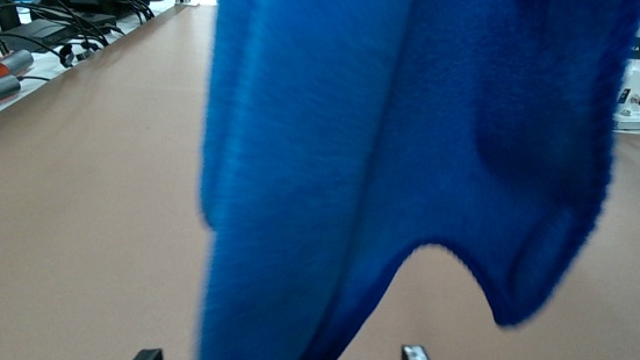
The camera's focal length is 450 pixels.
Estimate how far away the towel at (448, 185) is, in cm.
12.8
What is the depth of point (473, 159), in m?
0.14
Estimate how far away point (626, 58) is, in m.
0.11
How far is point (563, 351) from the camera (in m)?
0.36
